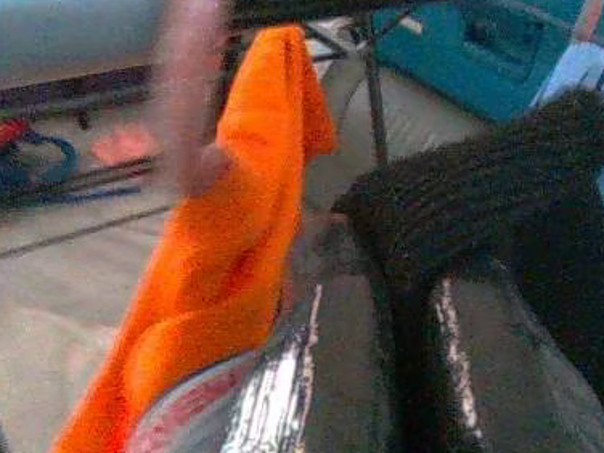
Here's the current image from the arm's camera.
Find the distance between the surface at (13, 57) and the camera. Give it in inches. 3.5
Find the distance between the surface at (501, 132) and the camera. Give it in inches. 3.3
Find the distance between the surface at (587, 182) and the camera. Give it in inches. 3.2
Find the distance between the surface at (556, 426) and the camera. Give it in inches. 2.3
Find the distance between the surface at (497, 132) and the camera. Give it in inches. 3.3
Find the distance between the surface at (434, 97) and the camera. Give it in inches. 35.4
